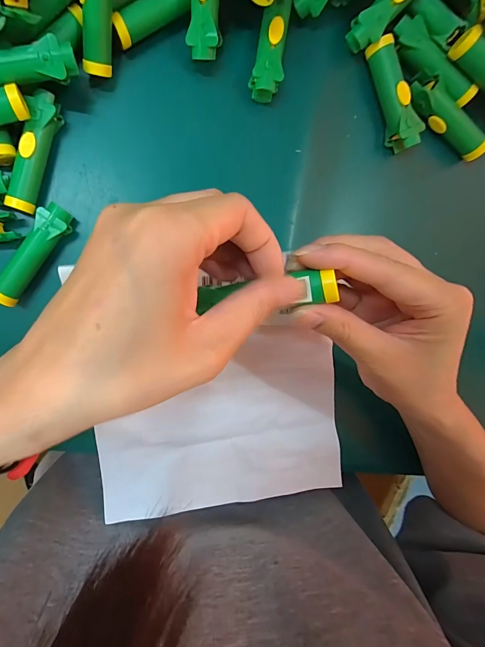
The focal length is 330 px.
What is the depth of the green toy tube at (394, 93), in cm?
25.8
